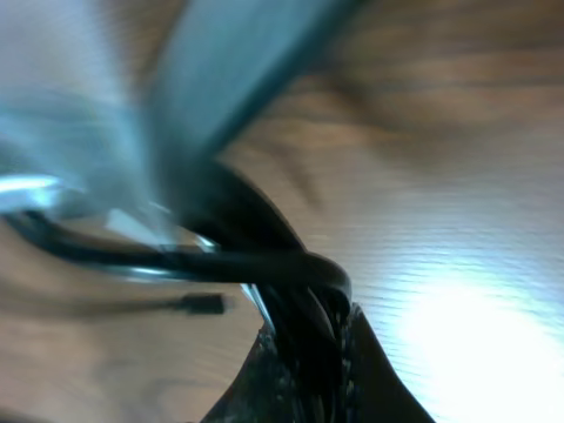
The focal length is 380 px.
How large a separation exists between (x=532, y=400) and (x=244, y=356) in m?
0.186

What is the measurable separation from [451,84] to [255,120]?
11.7 cm

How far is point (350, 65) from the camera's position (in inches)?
7.73

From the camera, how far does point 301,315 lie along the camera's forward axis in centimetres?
8.7

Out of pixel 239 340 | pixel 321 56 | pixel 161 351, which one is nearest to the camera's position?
pixel 321 56

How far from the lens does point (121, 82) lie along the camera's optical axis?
1.007 ft

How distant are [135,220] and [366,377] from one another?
298 mm

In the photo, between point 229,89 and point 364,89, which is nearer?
point 364,89

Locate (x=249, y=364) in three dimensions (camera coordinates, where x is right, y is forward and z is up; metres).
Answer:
(-0.006, 0.070, -0.028)

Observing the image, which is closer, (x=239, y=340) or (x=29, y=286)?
(x=239, y=340)

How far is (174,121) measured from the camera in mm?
280

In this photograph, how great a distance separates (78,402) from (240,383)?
51.3cm

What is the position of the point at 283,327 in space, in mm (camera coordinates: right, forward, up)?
(1, 85, -26)

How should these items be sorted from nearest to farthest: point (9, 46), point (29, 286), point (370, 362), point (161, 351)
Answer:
point (370, 362) → point (161, 351) → point (9, 46) → point (29, 286)

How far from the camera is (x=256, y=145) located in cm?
24.1

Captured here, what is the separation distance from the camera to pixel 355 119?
20.1cm

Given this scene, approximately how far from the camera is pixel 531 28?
0.489 ft

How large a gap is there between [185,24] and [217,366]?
253 millimetres

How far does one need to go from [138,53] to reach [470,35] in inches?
9.16

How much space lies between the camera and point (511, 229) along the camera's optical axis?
167mm

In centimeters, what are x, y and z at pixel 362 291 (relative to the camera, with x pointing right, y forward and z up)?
(4.7, 21.8, -4.6)

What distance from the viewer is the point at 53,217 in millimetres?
410

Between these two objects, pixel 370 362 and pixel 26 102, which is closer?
pixel 370 362
